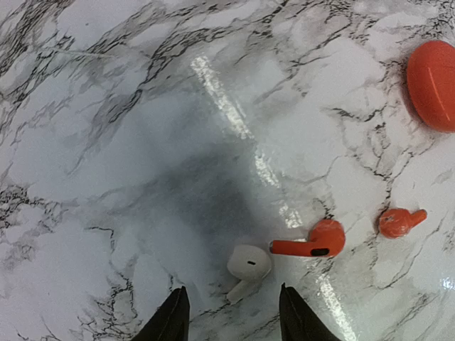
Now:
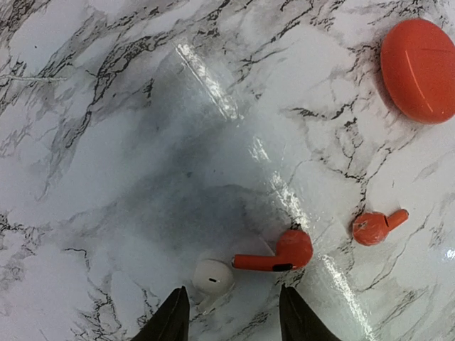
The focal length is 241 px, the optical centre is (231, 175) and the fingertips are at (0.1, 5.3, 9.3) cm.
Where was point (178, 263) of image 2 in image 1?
[214, 247]
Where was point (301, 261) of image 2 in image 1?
[336, 248]
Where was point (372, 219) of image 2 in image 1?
[398, 213]
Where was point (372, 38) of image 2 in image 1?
[399, 55]
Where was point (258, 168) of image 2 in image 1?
[300, 159]
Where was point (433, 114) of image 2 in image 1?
[450, 123]
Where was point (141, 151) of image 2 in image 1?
[190, 132]
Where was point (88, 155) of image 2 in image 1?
[133, 131]
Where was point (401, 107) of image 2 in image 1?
[423, 117]
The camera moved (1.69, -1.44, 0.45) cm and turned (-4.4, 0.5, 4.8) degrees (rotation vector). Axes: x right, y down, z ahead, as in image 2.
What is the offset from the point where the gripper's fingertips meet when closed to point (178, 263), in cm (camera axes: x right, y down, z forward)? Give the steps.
Same point in image 1: (214, 247)
Lens distortion: too large to triangulate
Depth by eye: about 10.1 cm
Right of the camera: about -2.4 cm
Down from the camera: about 3.9 cm
Offset = (right, down, depth) - fingertips = (-2.4, 3.9, 10.1) - (0.1, 5.3, 9.3) = (-2.5, -1.4, 0.8) cm
Between the fingers? maybe
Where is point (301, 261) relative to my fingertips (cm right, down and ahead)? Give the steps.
Same point in image 1: (336, 248)
Lens distortion: noticeable, but triangulation still works here
Without the rotation = (336, 248) rotated by (4.4, -0.5, -4.8) degrees = (336, 219)
Shift in y = 219 - 261 = -42 px
Pixels from centre = 219 - 175 = 44 px
Depth = (focal length * move down - pixels from centre * move ahead) / shift = (241 * (-1.44) - 44 * 0.45) / (-42) = (-347.04 - 19.8) / (-42) = -366.84 / (-42) = 8.7 cm
Right of the camera: about 2.7 cm
Down from the camera: about 3.4 cm
Offset = (right, down, depth) - fingertips = (2.7, 3.4, 8.7) - (0.1, 5.3, 9.3) = (2.6, -1.9, -0.6) cm
Between the fingers? no
